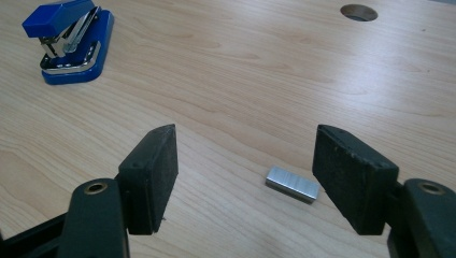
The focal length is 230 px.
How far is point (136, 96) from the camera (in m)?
0.232
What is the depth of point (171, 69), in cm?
25.6
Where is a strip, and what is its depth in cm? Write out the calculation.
Pixel: (291, 183)
Edges: (267, 174), (317, 195)
Size in the image = sqrt((317 - 267)^2 + (195 - 174)^2) = 54 px
Actual size ≈ 3.7 cm
Depth = focal length * actual size / size in the image = 230 * 3.7 / 54 = 15.8 cm
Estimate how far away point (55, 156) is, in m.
0.191
